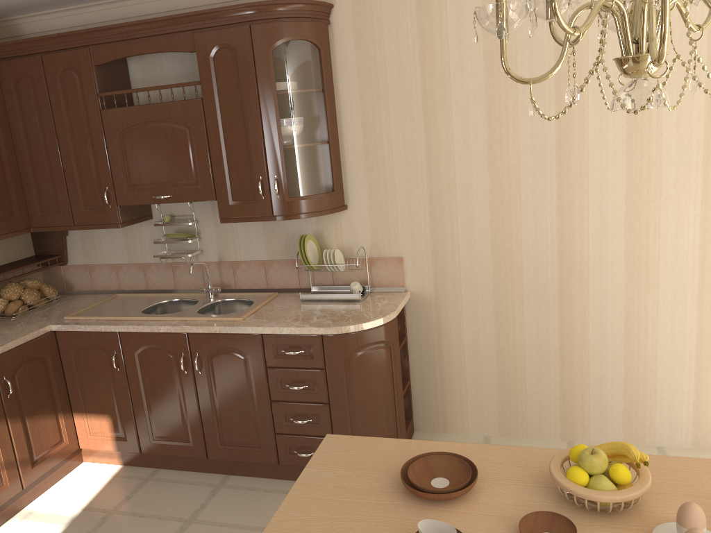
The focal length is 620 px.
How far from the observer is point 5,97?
3364 mm

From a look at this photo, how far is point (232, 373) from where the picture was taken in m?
3.04

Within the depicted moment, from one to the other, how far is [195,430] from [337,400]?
818 mm

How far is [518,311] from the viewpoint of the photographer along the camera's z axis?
316 cm

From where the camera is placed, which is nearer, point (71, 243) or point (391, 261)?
point (391, 261)

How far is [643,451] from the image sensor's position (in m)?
3.10

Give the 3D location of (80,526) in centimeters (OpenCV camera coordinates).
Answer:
(-130, 123, 291)

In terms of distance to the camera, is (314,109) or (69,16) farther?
(69,16)

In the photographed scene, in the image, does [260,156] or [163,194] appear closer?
[260,156]

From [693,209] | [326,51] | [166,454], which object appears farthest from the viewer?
[166,454]

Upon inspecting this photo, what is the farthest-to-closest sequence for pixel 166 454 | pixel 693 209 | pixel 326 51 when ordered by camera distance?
1. pixel 166 454
2. pixel 326 51
3. pixel 693 209

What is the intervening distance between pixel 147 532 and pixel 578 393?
221cm

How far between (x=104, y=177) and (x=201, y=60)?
33.8 inches

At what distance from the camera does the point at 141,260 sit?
12.3 feet

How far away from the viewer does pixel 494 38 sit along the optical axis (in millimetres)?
2880

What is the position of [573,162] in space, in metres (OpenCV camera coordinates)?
(1.03, -0.49, 2.91)

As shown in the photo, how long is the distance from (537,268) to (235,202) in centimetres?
156

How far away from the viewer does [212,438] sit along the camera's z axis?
3.17m

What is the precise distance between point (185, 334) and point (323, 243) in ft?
2.88

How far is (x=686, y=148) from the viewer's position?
277 centimetres

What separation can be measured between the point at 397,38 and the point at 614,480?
7.45 feet

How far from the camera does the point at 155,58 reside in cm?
339

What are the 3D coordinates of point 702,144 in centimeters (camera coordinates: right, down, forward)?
(155, -54, 274)
